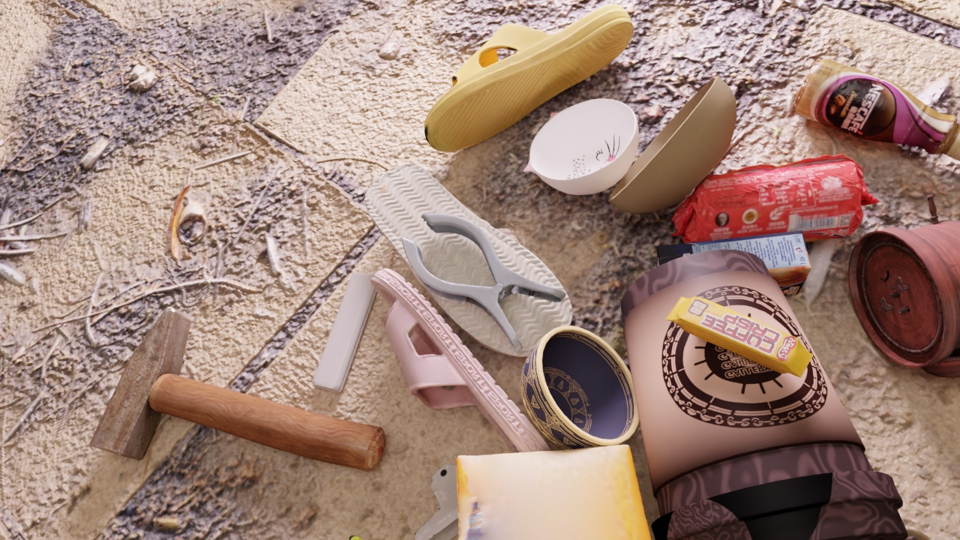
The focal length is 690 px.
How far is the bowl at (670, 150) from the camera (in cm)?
66.2
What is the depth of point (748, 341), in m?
0.481
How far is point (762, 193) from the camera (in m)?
0.609
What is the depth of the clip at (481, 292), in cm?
66.0
